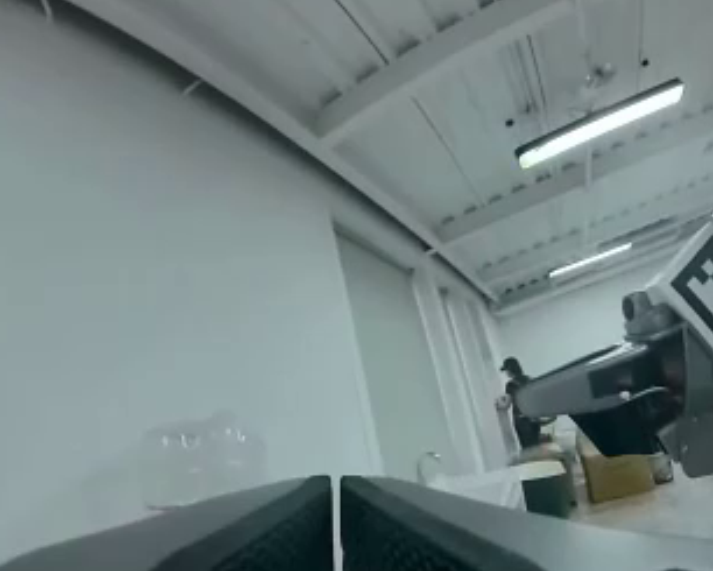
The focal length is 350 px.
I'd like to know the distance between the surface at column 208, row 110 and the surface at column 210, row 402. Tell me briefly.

Roughly 1.19 meters in a straight line.

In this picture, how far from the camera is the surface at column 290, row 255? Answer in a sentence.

The depth is 1.46 meters.

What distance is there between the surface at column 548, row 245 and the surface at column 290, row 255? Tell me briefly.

Somewhere around 3.35 meters.

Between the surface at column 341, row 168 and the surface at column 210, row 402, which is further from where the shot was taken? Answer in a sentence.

The surface at column 341, row 168, it's more distant.

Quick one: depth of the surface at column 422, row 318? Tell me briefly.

Roughly 2.92 meters from the viewpoint.

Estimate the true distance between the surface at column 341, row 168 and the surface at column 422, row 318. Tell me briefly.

Around 1.51 meters.

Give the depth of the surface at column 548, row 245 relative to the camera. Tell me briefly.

Estimated at 3.73 meters.

